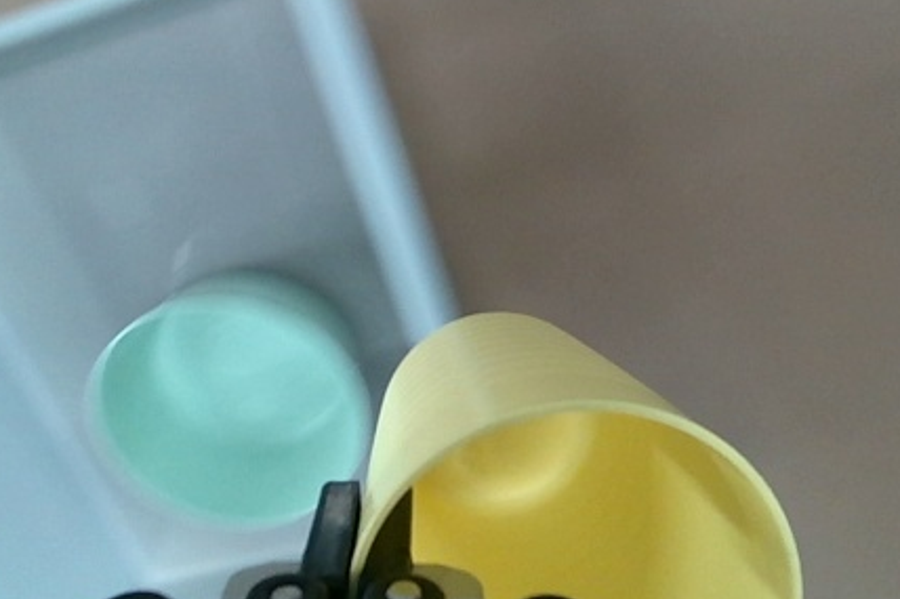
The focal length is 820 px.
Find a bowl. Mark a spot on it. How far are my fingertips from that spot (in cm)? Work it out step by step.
Where the fingertips would meet: at (365, 529), depth ≈ 16.4 cm
Bowl: at (230, 394), depth ≈ 41.1 cm
Ahead = object depth − fingertip depth = 41.1 − 16.4 = 24.7 cm
Right of the fingertips ≈ -8.4 cm
Down from the fingertips ≈ 2.5 cm
Total distance = √(ahead² + right² + down²) = √(24.7² + (-8.4)² + 2.5²) = 26.2 cm
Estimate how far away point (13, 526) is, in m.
0.43
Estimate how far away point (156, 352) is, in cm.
40.1
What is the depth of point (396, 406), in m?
0.18
